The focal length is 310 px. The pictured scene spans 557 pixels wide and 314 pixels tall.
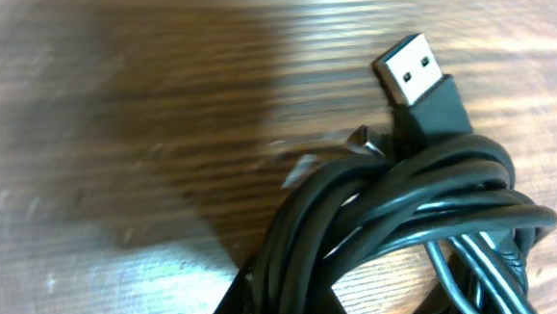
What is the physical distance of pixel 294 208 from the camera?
74 millimetres

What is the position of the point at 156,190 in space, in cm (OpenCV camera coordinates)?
(-3.1, 0.8, 7.9)

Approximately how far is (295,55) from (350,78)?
0.050 feet

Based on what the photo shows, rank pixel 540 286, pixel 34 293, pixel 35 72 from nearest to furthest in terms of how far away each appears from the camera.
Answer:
pixel 35 72
pixel 34 293
pixel 540 286

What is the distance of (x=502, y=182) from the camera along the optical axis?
80mm

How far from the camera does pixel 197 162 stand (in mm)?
78

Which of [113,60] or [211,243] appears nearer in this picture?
[113,60]

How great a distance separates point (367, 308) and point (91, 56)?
4.61 inches

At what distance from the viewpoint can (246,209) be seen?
0.285 feet

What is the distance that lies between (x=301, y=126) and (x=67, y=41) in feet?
0.17

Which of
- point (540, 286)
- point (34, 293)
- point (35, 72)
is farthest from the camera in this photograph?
point (540, 286)

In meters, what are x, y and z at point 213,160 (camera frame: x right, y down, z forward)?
(-0.016, 0.001, 0.079)

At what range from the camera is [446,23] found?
7.7 centimetres

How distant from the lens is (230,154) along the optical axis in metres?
0.08

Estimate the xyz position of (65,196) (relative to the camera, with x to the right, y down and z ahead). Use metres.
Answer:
(-0.051, 0.009, 0.075)

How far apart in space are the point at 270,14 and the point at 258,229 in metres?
0.06

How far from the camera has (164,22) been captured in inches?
2.55

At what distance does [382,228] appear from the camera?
7.0 centimetres

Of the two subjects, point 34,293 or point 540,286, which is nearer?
point 34,293

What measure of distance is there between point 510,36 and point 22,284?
0.14 m

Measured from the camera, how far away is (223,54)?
70 millimetres

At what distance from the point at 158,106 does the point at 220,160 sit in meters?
0.02

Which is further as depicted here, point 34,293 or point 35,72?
point 34,293
